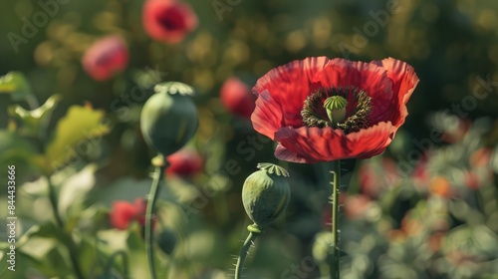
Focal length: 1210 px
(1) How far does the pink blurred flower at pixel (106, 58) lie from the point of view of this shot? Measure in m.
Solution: 1.573 m.
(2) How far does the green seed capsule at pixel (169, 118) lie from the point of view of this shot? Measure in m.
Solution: 0.780 m.
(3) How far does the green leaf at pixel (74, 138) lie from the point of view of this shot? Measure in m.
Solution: 0.957 m.
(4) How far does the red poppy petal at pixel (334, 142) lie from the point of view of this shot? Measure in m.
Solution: 0.680 m.
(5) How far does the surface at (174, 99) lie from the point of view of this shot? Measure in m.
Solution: 0.781 m.
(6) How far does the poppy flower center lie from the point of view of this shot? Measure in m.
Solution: 0.700 m.
